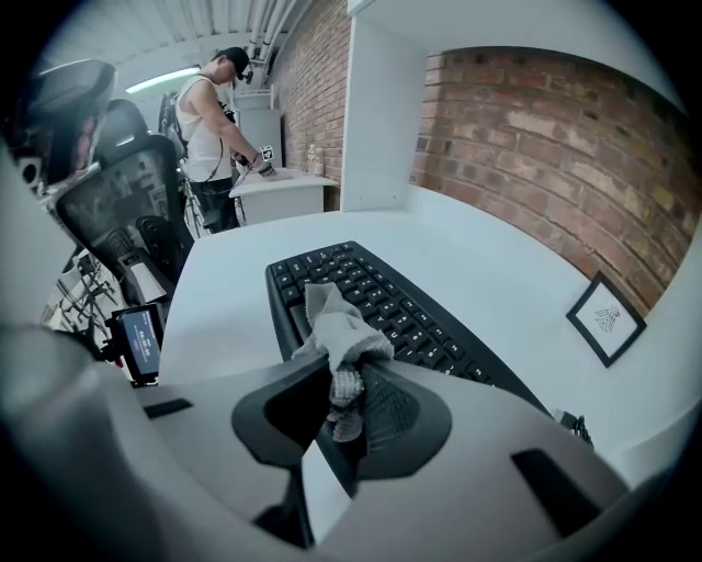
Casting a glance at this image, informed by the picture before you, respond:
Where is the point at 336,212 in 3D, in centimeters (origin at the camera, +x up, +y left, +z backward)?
(17.3, 3.6, -43.1)

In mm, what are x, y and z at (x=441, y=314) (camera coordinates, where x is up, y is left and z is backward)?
(-39, -94, -154)

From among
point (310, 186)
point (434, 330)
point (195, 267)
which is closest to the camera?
point (434, 330)

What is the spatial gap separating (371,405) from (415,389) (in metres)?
0.039

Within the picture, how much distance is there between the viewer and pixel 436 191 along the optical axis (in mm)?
478

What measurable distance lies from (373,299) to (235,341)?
145 millimetres

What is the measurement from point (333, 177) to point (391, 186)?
27.87 inches

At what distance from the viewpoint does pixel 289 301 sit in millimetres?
162

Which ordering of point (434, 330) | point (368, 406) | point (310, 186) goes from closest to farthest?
point (368, 406)
point (434, 330)
point (310, 186)

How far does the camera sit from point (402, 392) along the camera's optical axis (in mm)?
64

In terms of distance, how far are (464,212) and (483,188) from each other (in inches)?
4.22

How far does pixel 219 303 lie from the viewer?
0.559 ft

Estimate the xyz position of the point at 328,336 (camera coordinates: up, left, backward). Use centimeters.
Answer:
(-3.8, 1.3, -10.0)

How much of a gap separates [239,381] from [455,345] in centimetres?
16.1

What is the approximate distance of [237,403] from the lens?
4.7 cm

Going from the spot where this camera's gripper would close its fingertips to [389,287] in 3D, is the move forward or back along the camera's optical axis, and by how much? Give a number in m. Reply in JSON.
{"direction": "forward", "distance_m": 0.074}

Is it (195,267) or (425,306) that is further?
(195,267)

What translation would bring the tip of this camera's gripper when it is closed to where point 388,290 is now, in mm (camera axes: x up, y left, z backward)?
(38, -49, -70)

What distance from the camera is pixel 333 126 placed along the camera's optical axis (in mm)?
820

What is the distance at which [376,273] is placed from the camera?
0.197 m

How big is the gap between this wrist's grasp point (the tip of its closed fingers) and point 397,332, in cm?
5.9

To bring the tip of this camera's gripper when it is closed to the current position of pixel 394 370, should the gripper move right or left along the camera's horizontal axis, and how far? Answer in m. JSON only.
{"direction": "right", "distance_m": 0.031}

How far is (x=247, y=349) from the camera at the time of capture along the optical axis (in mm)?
134

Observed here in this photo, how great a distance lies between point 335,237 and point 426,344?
0.794 ft

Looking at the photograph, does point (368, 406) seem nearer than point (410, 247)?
Yes

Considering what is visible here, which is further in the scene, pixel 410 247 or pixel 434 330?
pixel 410 247

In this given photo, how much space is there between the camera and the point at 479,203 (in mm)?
372
